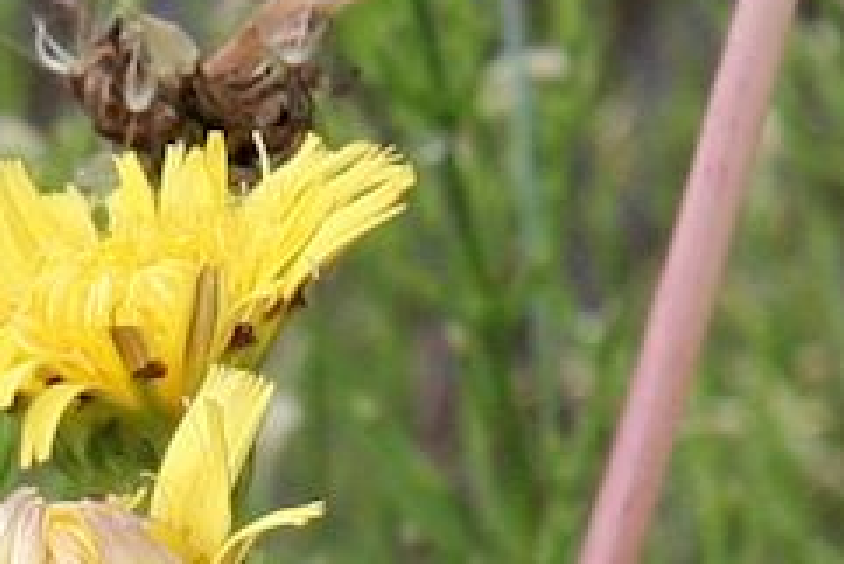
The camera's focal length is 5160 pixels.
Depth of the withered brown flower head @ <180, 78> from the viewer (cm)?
Roughly 32.5 centimetres from the viewpoint.
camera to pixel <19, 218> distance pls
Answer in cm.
Somewhere near 31.2 centimetres.
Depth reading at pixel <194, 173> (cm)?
Estimated at 31.1 centimetres.
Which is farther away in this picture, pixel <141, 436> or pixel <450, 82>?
That would be pixel <450, 82>.
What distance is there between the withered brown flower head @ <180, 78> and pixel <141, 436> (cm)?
Estimated: 3.0 centimetres.
